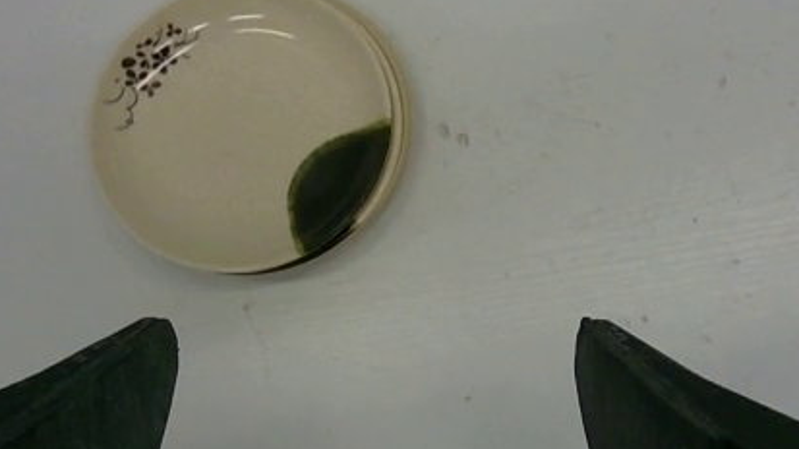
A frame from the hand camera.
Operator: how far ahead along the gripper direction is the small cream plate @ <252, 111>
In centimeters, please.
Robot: 21.8 cm.
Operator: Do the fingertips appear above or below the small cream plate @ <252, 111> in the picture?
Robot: Below.
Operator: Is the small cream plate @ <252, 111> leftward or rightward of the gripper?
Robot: Left.
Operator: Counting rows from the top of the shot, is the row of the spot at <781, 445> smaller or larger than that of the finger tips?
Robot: Larger.
